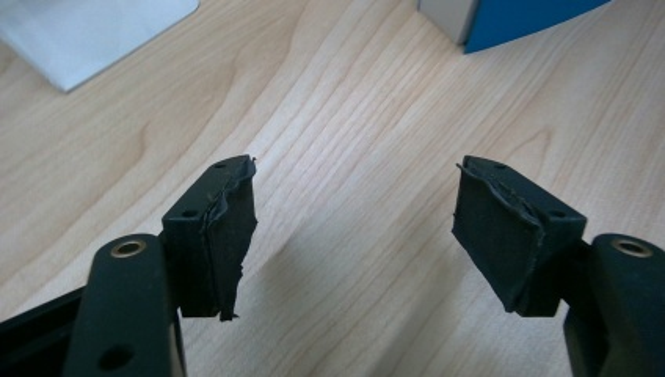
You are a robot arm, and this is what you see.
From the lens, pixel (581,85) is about 6 in away.
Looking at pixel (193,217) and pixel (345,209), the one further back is pixel (345,209).
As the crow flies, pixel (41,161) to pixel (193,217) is 5 in.
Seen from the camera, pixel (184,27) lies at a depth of 7 in.
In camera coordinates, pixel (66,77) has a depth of 6 in.
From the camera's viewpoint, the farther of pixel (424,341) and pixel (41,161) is pixel (41,161).
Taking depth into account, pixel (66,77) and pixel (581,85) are 9 in apart.
